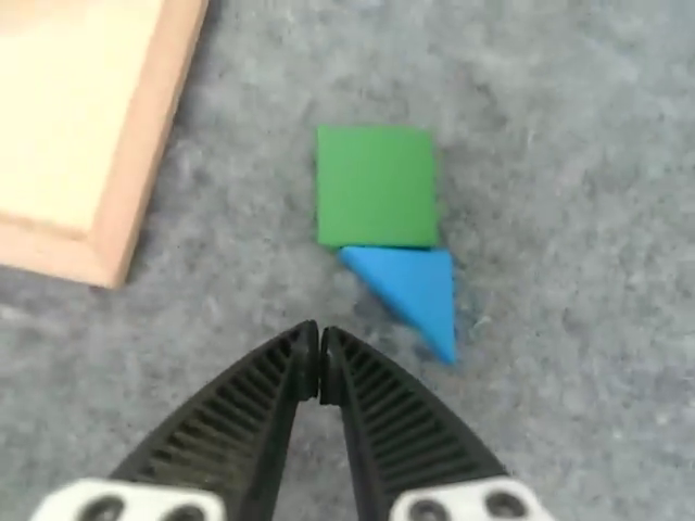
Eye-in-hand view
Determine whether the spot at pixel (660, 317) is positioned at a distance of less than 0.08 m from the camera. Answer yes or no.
no
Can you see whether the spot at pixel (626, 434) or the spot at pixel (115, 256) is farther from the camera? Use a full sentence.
Of the spot at pixel (626, 434) and the spot at pixel (115, 256), the more distant from the viewpoint is the spot at pixel (626, 434).
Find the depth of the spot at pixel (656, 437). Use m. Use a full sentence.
The spot at pixel (656, 437) lies at roughly 0.175 m from the camera.
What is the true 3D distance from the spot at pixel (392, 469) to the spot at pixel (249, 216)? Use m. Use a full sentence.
Taking depth into account, the spot at pixel (392, 469) and the spot at pixel (249, 216) are 0.088 m apart.
